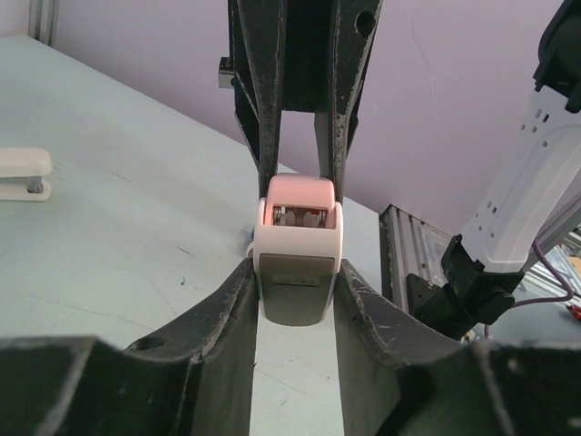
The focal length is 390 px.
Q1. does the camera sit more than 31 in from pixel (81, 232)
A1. Nope

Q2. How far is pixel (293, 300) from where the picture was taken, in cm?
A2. Depth: 13.3 cm.

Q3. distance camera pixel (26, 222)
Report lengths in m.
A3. Roughly 0.390 m.

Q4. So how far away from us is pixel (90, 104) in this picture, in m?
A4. Roughly 0.598 m from the viewpoint.

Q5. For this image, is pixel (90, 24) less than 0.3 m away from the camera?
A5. Nope

